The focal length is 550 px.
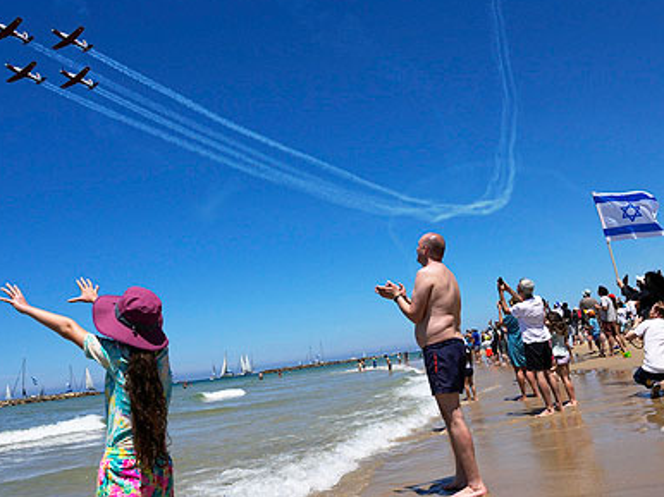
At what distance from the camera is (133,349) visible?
2709 millimetres

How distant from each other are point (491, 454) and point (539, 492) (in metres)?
1.89

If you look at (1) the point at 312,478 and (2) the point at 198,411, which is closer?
(1) the point at 312,478

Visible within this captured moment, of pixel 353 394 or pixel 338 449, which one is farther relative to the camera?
pixel 353 394

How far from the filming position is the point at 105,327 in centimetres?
271

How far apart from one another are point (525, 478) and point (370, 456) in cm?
341

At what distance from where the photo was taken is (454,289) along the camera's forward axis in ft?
15.5

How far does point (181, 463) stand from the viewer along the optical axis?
9.41 m

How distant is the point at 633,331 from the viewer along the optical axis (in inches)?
296

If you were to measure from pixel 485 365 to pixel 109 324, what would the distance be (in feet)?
106

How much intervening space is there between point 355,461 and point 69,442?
14471mm

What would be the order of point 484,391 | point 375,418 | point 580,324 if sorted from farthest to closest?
point 580,324
point 484,391
point 375,418

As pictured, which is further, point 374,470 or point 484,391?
point 484,391

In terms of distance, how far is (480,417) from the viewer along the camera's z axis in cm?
957

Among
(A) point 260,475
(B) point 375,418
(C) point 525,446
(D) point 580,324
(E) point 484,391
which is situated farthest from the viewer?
(D) point 580,324

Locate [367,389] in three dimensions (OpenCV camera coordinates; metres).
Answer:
(1.72, 6.75, 25.59)

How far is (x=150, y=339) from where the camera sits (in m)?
2.79

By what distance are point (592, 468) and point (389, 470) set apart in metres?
2.60

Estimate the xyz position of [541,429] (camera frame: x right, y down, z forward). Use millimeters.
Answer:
(2780, 2408, 6940)

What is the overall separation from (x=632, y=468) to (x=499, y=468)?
1.31 metres

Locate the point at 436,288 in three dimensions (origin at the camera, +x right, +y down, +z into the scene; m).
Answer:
(0.91, 0.35, 4.65)

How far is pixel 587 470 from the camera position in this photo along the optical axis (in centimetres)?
454

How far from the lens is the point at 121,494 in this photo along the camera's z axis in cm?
249
